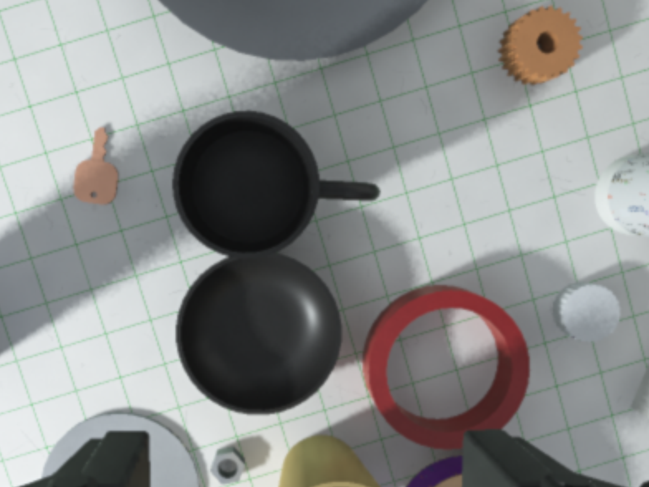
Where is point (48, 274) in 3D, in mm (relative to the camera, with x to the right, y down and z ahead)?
(-171, 19, 391)

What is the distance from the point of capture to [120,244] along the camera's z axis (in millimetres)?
394

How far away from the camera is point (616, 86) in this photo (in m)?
0.42

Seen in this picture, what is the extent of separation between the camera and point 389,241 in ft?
1.35

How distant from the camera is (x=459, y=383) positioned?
423 mm

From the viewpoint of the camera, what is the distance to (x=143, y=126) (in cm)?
39.0

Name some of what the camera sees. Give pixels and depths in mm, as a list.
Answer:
- key (96,174): 386 mm
- nut (224,474): 406 mm
- bowl (259,333): 403 mm
- mug (252,184): 396 mm

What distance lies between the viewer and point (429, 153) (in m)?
0.41

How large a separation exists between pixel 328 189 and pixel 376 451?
0.18m

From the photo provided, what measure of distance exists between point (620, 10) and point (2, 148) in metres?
0.39

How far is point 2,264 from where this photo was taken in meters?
0.39

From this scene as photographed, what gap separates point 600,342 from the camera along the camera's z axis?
431mm

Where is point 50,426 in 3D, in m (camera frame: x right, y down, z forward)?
(-0.174, 0.116, 0.398)

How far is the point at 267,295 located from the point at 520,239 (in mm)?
163
